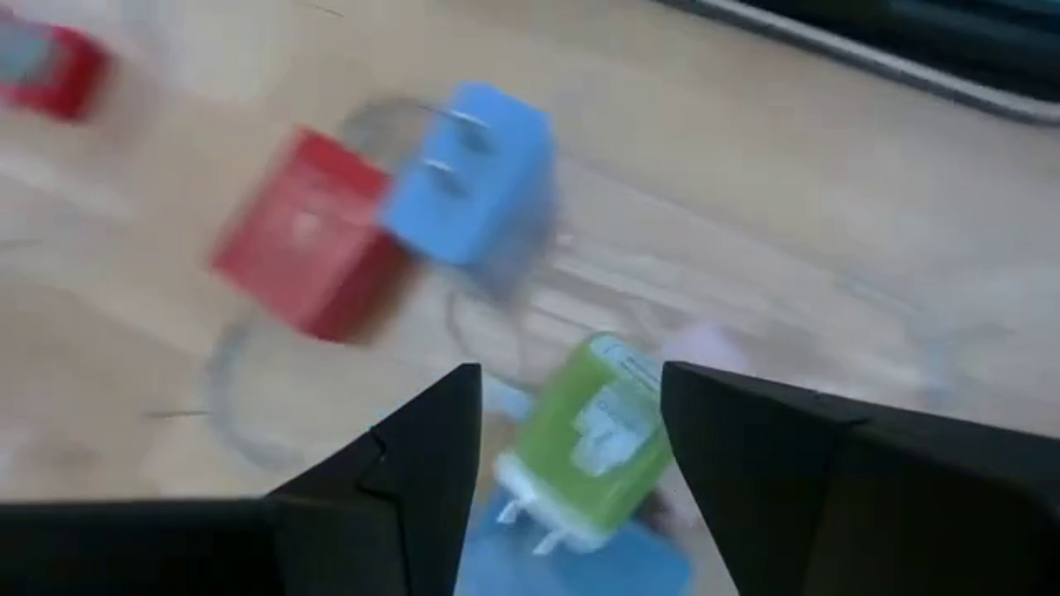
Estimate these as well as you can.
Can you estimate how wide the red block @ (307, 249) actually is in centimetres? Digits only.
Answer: 5
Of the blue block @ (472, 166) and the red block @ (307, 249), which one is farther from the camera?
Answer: red block
